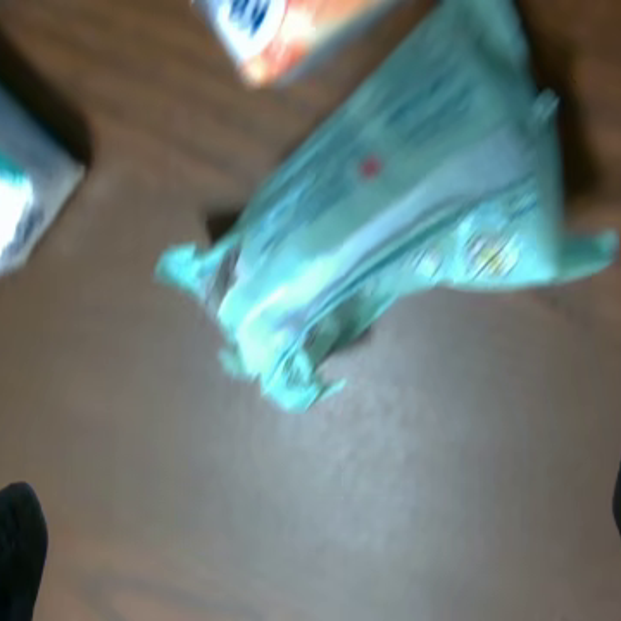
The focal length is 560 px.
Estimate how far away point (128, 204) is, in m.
0.202
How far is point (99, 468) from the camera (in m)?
0.257
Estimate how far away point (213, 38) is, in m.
0.171
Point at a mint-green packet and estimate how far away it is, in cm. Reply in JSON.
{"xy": [409, 206], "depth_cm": 13.3}
